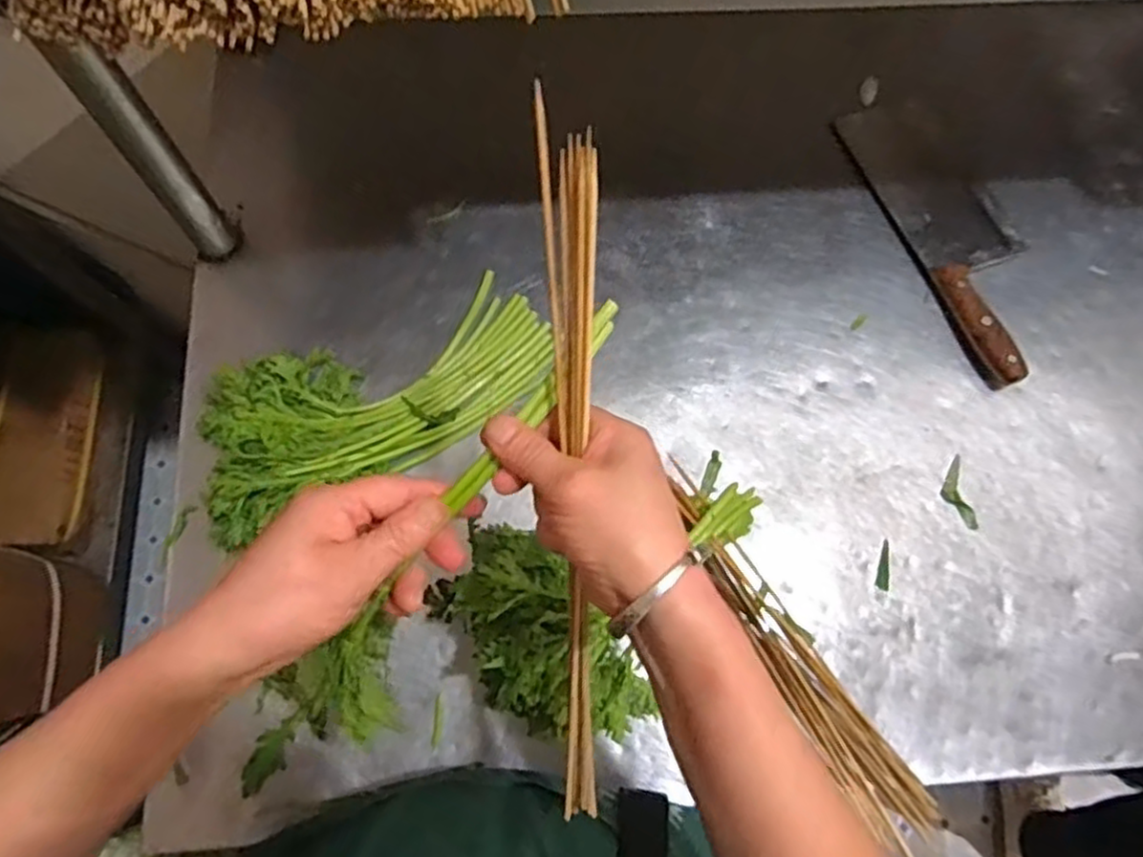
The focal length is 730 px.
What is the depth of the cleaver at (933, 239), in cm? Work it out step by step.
Edge pixels: (866, 108), (1027, 376)
Physical size ≈ 29.2 cm
Apparent size = √((1027 − 866)² + (376 − 108)²) = 313 px
Distance = focal length × physical size / apparent size = 730 × 29.2 / 313 = 68.1 cm
